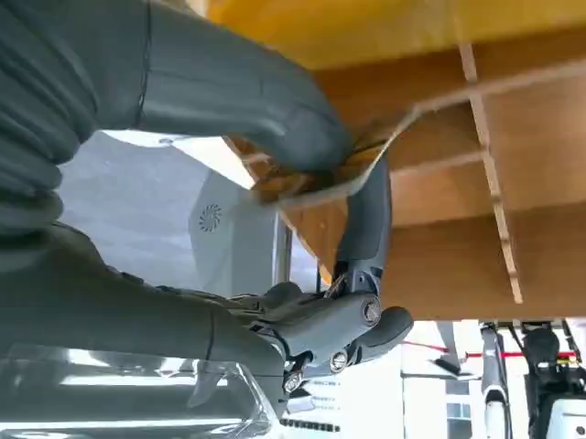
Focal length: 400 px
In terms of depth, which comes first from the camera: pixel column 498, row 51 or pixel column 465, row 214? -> That's pixel column 498, row 51.
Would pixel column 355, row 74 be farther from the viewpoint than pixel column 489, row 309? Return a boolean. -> False
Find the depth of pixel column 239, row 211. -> Roughly 1223 mm.
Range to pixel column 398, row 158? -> Pixel column 398, row 158 sits about 153 mm away.
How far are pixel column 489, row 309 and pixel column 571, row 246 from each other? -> Estimated: 54 mm.
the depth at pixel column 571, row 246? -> Estimated at 194 mm.
